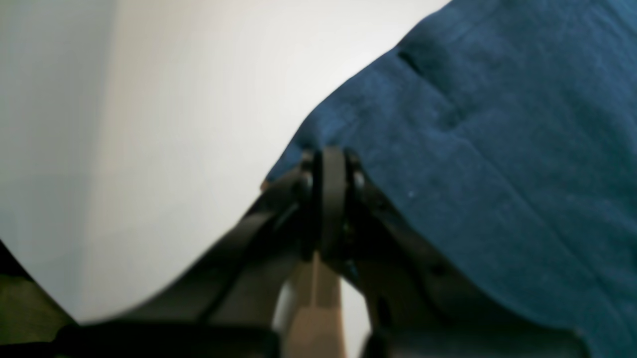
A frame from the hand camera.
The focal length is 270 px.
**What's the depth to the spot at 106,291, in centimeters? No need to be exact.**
Roughly 10 cm

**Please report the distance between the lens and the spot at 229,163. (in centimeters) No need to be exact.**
Roughly 12 cm

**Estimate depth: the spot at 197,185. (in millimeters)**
Roughly 114 mm

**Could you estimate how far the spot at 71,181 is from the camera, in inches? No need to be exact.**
Roughly 4 in

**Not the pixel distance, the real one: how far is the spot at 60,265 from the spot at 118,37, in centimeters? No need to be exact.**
Roughly 10 cm

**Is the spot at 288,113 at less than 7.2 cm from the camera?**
No

